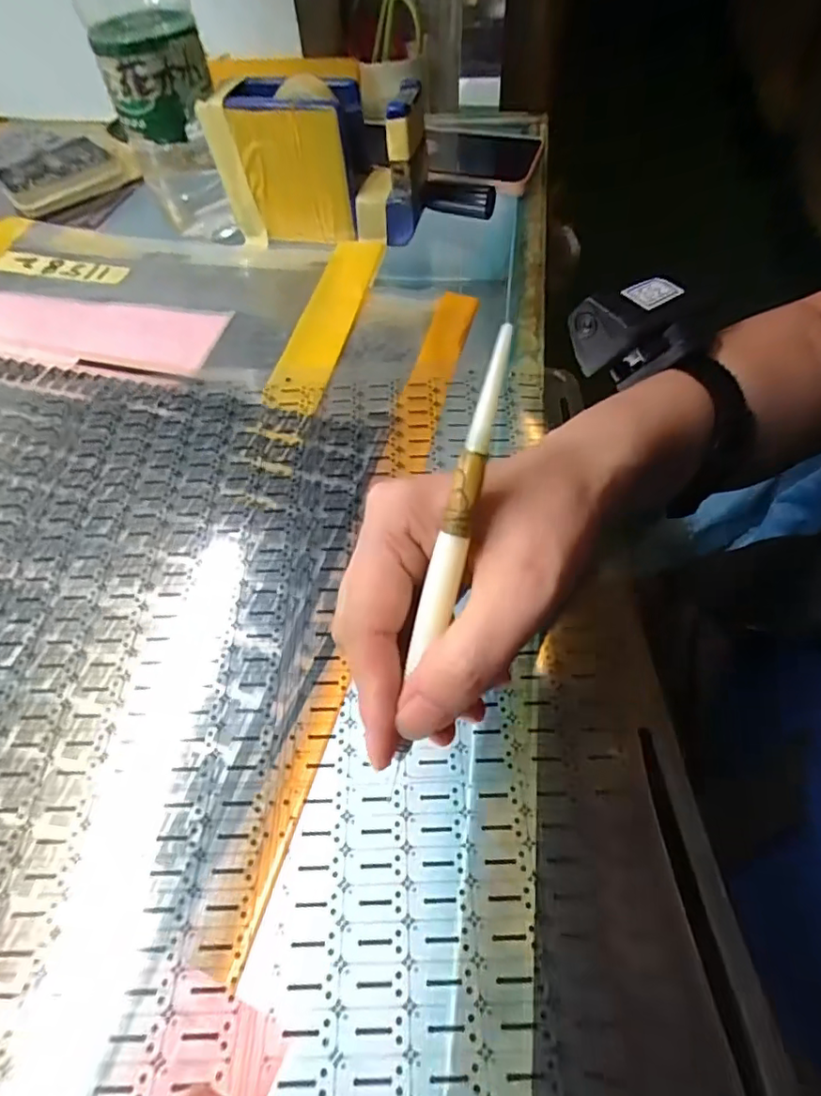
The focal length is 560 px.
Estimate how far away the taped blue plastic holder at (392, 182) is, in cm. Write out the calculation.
Endpoints: (418, 79), (380, 239)
Physical size ≈ 10.6 cm
Size in the image = √((418 − 380)² + (239 − 79)²) = 164 px
Depth = focal length × physical size / size in the image = 560 × 10.6 / 164 = 36.2 cm
